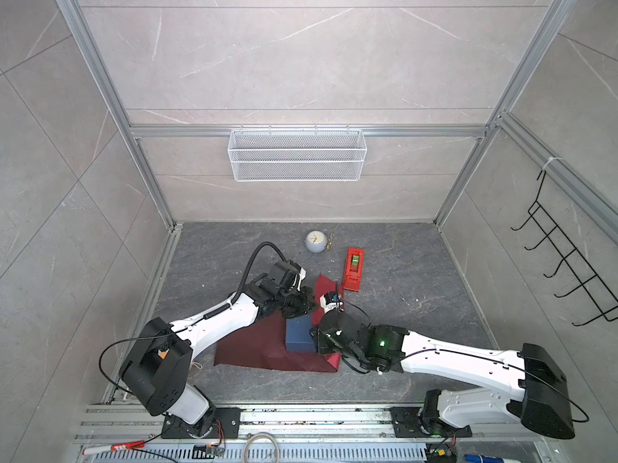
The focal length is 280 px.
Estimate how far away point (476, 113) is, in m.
0.910
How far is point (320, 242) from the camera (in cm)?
110.8
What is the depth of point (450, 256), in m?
1.180
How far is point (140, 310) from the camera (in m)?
1.022
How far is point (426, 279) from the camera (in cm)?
105.1
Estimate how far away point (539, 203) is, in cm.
77.0
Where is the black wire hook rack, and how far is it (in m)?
(608, 308), 0.598 m
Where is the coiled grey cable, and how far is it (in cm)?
(245, 455), 70.8 cm
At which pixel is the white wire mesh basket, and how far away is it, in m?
(250, 159), 0.952 m
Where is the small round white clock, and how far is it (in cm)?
(314, 242), 111.0 cm
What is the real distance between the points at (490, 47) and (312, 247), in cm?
79.8
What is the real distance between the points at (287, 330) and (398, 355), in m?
0.393
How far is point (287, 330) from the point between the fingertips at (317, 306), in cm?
11.6
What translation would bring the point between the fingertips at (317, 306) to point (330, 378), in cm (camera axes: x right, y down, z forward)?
3.7, 20.9, -0.6
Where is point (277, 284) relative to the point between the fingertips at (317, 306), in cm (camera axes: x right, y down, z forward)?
-11.0, -8.8, -17.0
